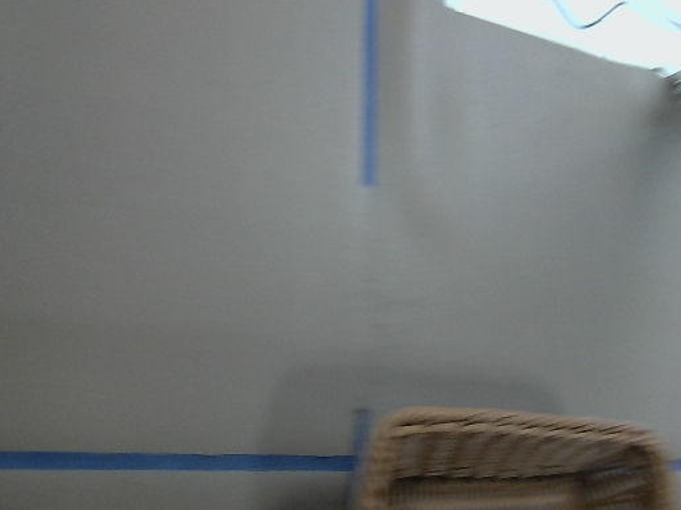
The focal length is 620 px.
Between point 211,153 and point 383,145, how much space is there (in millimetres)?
129

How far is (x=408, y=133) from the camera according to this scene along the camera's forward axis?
1.577ft

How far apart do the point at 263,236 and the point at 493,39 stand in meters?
0.275

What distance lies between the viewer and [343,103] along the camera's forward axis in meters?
0.472

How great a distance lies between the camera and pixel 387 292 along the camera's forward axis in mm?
435

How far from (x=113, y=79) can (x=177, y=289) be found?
154 mm

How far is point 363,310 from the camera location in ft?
1.397

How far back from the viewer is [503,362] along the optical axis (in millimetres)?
443

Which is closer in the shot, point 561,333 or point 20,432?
point 20,432

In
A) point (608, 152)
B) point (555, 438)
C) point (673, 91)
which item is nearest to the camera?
point (555, 438)

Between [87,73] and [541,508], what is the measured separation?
42.0cm

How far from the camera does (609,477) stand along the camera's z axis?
16.86 inches

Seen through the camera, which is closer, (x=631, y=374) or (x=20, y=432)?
(x=20, y=432)

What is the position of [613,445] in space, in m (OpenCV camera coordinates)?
(0.184, 0.129, 0.416)

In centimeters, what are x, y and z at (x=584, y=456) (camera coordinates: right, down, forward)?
(16.5, 13.6, 41.6)

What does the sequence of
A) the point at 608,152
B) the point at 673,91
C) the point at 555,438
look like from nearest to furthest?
the point at 555,438
the point at 608,152
the point at 673,91

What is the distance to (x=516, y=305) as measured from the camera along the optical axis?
0.462 metres

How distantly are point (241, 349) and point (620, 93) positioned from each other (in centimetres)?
40.8

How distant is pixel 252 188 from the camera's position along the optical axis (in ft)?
1.412

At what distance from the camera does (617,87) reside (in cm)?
55.9

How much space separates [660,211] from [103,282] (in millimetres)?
449

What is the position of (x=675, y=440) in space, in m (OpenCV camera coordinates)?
(0.253, 0.140, 0.466)
